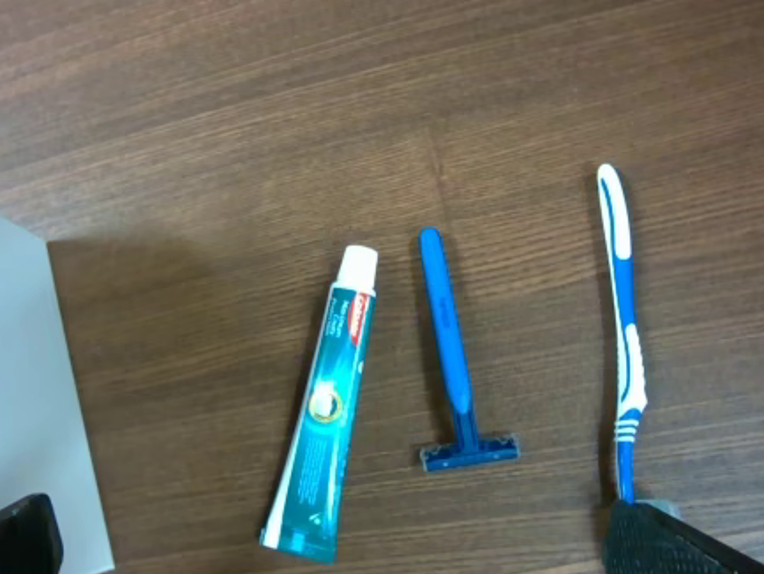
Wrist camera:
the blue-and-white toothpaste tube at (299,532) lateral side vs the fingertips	Left
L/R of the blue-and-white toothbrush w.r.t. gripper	Right
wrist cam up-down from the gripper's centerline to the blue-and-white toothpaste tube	Down: 12.3 cm
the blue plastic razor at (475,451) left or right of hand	Right
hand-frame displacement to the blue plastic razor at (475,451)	Right: 5.5 cm, then down: 8.4 cm, then forward: 12.9 cm
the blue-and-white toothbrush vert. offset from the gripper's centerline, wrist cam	Up: 1.1 cm
